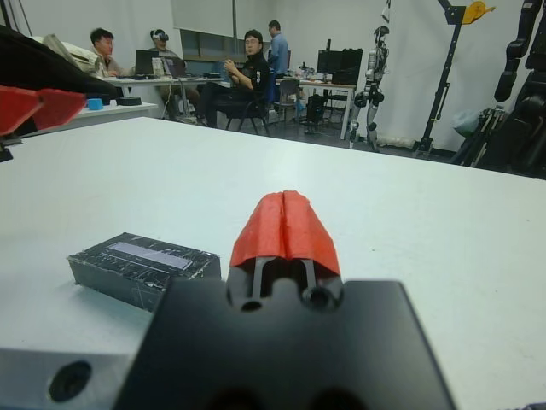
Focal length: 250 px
The box seen at (141, 267) sits 0.21 meters from the camera.
The spot at pixel (114, 204) sits 0.36 meters from the camera.
The spot at pixel (376, 146) sits 2.95 meters from the camera.
The spot at pixel (470, 46) sits 2.41 meters from the camera.
The spot at pixel (468, 44) sits 2.41 meters from the camera.
